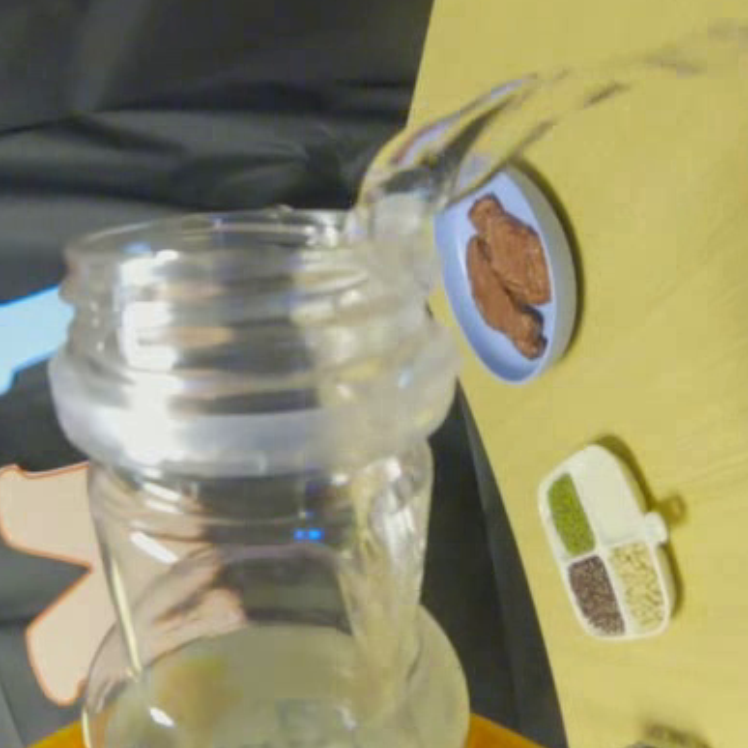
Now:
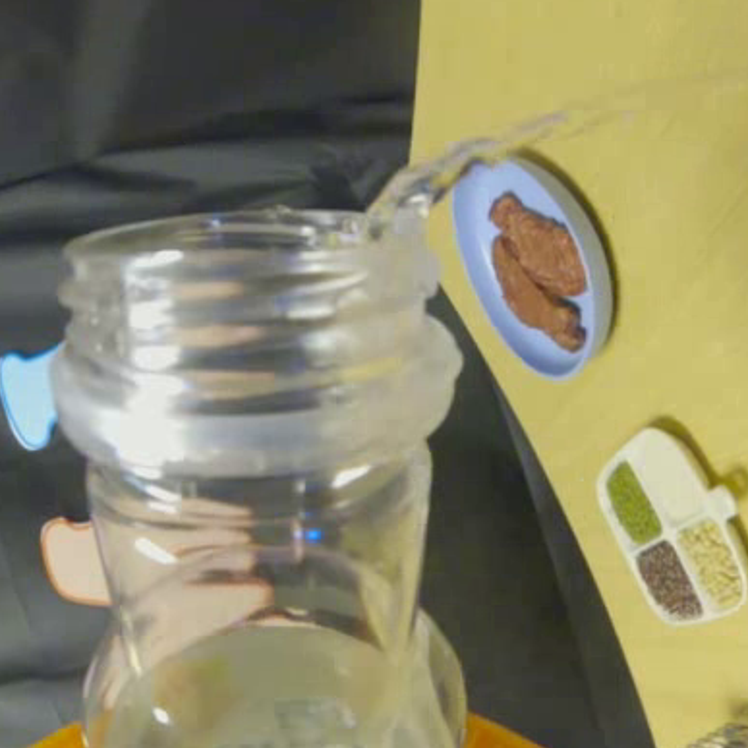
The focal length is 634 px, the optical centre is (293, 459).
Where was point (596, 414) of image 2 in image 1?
[546, 423]
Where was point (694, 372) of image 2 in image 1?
[646, 396]
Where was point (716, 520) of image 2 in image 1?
[647, 544]
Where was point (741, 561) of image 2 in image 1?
[666, 587]
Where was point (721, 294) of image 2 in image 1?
[683, 324]
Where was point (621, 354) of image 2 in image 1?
[577, 368]
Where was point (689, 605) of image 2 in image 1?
[612, 622]
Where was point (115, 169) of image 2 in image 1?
[109, 126]
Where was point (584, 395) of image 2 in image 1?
[537, 403]
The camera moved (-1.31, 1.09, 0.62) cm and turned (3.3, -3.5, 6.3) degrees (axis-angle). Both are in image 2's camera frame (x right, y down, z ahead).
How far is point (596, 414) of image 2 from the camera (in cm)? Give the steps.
Match in image 1: (546, 423)
Lens distortion: too large to triangulate
Depth ~ 45.5 cm
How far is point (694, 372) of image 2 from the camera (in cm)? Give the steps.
Match in image 1: (646, 396)
Lens distortion: too large to triangulate
Depth ~ 31.8 cm
